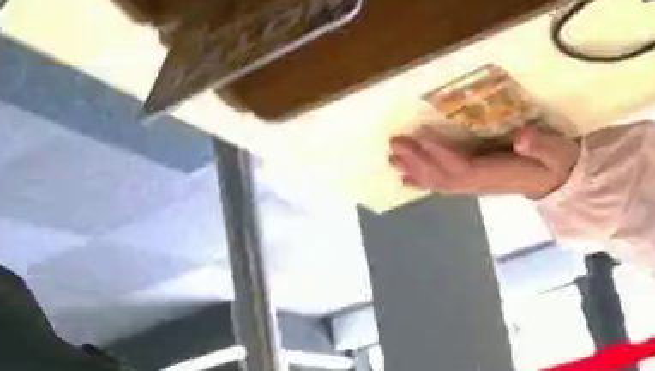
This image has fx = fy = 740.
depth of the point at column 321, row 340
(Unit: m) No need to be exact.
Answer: 3.45 meters.
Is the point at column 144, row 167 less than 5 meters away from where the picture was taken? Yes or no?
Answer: Yes.
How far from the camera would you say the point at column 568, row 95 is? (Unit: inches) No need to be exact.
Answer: 19 inches.
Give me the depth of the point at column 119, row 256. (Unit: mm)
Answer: 2507 millimeters.
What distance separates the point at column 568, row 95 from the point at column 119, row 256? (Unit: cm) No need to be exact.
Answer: 219 centimeters.
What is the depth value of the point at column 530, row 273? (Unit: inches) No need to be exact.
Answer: 125 inches.
